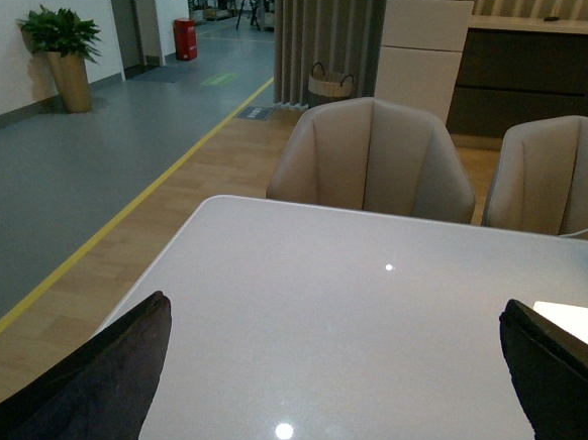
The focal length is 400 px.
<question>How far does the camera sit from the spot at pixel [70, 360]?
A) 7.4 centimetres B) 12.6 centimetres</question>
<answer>A</answer>
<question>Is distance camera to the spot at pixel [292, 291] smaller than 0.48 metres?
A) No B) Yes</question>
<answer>A</answer>
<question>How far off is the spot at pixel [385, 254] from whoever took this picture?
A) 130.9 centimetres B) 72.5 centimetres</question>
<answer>B</answer>
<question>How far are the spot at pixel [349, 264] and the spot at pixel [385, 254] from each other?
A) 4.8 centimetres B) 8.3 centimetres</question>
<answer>B</answer>
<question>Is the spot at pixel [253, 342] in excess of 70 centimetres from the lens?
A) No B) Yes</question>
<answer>A</answer>
